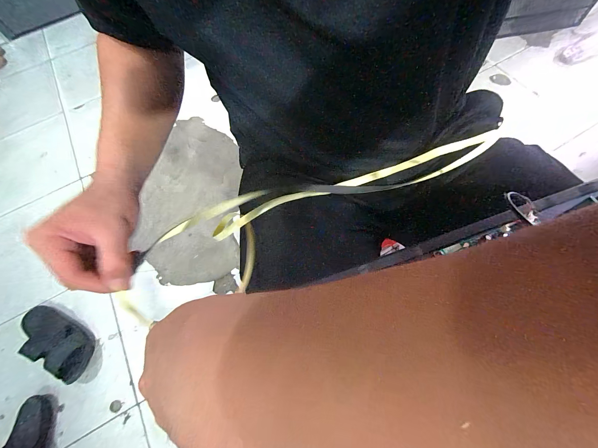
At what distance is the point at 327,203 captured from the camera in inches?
13.52

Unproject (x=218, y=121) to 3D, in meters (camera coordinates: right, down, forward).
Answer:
(-0.334, -0.422, 1.069)

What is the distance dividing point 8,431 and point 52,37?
160.8 cm

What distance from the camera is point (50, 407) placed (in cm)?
65.6

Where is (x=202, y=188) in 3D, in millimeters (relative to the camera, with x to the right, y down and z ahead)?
(-338, -126, 912)

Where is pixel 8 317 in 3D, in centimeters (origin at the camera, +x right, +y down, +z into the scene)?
(-91.4, 29.5, 81.5)

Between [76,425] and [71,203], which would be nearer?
[71,203]

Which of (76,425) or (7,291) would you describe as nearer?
(76,425)

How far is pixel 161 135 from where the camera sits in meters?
0.336

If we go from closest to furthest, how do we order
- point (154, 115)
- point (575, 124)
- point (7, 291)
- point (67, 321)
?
1. point (154, 115)
2. point (67, 321)
3. point (7, 291)
4. point (575, 124)

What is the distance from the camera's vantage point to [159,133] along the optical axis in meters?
0.332

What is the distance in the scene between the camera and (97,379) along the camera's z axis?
0.673 metres

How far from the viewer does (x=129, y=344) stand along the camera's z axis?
72.0cm

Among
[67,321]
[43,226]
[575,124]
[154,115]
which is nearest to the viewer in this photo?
[43,226]

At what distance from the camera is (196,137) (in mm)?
975

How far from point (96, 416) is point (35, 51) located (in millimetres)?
1800

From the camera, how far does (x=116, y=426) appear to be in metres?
0.640

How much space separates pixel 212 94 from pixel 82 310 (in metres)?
0.888

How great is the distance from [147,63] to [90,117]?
117.9cm

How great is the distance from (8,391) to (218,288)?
0.572 m

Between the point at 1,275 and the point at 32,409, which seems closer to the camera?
the point at 32,409

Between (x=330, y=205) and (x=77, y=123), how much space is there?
4.422 feet

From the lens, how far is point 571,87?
106.5 cm
